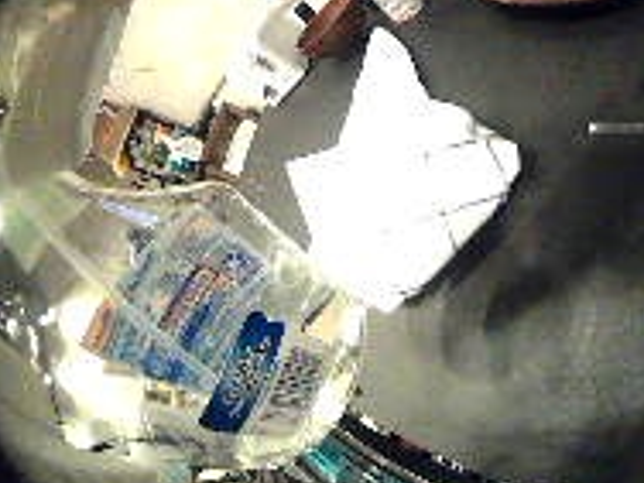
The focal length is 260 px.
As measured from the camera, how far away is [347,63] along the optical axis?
1.530ft

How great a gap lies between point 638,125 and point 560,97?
0.260ft

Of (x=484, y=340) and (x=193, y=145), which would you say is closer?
(x=484, y=340)

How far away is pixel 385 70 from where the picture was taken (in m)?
0.31

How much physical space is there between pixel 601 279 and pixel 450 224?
125mm

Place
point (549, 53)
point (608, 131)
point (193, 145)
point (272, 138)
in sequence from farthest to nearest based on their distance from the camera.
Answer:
1. point (193, 145)
2. point (272, 138)
3. point (549, 53)
4. point (608, 131)

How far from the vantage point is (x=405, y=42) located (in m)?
0.34

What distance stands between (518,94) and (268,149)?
60.8 cm

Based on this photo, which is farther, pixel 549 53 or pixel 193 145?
pixel 193 145

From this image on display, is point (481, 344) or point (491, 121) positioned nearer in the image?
point (481, 344)

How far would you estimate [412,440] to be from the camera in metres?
0.21

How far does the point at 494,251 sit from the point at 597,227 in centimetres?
8.7

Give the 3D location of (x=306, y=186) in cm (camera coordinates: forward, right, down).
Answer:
(42.0, -2.7, -8.7)

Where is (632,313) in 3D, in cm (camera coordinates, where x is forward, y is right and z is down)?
(8.4, 19.7, 5.9)

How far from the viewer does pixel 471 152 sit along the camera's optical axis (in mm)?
172

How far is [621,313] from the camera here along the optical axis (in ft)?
0.30

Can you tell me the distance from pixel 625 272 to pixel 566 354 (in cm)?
7.5

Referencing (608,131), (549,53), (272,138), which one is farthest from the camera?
(272,138)

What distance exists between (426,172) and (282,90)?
2.049 ft

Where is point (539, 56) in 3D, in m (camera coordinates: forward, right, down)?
(0.157, 0.209, -0.196)

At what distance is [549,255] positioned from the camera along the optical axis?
0.14 m

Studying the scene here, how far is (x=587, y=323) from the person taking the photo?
110mm

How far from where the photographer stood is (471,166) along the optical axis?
0.17 metres
